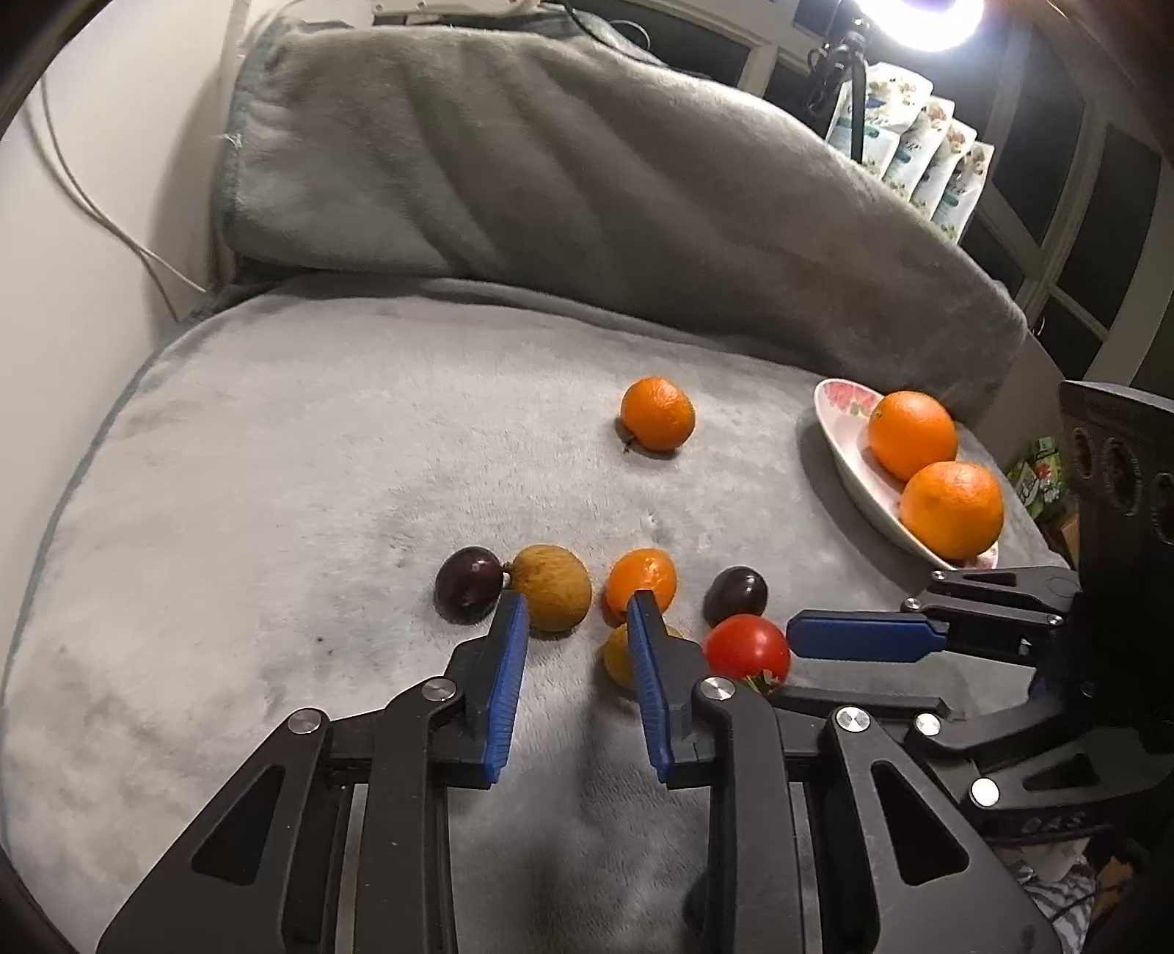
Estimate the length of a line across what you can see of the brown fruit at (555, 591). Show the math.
Real span ≈ 2.9 cm
Opposite edges: (531, 546), (573, 625)
Span in the image = √((573 − 531)² + (625 − 546)²) = 89 px
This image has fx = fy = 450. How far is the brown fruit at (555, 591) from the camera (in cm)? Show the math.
Depth = focal length × real span / span in the image = 450 × 2.9 / 89 = 14.7 cm
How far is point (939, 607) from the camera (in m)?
0.117
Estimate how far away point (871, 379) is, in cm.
37.8
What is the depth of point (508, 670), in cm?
8.8
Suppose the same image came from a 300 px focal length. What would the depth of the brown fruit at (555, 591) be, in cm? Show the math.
Depth = focal length × real span / span in the image = 300 × 2.9 / 89 = 9.8 cm
